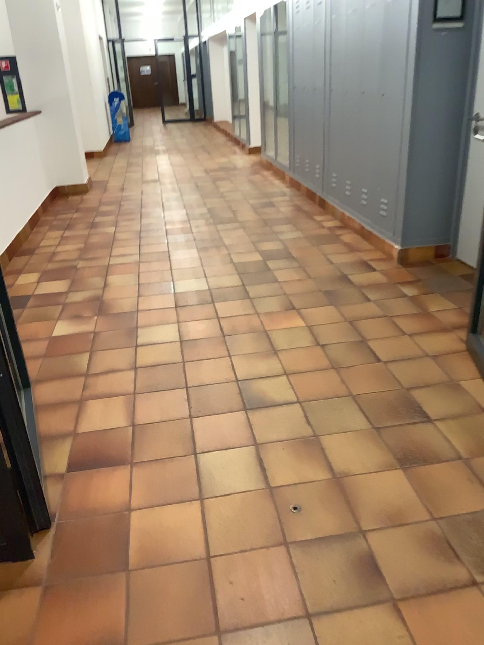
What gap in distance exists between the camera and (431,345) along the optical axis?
283cm

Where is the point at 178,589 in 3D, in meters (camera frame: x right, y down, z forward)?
(-0.18, 0.80, 1.57)

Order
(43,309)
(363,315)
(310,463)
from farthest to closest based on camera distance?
(43,309) → (363,315) → (310,463)

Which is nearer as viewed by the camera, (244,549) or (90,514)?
(244,549)

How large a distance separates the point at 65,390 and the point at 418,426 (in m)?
1.63

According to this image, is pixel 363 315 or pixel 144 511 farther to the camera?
pixel 363 315

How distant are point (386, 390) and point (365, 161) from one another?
2.57 m

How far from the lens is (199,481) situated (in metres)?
1.97

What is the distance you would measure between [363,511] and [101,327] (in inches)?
77.7

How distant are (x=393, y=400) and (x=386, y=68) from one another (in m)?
2.68

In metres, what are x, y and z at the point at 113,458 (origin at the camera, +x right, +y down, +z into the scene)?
(-0.50, 0.56, 2.12)

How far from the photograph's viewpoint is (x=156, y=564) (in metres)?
1.65

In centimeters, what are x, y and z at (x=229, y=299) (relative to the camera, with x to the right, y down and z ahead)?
(-8, -10, 352)

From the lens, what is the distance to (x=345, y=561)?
162 cm

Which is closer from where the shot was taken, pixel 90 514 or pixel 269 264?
pixel 90 514

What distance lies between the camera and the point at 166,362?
2783 millimetres

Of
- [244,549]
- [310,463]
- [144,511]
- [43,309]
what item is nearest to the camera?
[244,549]

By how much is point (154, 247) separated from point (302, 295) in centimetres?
165

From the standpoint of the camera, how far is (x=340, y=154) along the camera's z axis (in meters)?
4.88

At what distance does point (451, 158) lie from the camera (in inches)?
150

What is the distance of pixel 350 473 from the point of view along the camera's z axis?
1.97 metres

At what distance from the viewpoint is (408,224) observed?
12.8 ft

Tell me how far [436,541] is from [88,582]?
1.07 meters
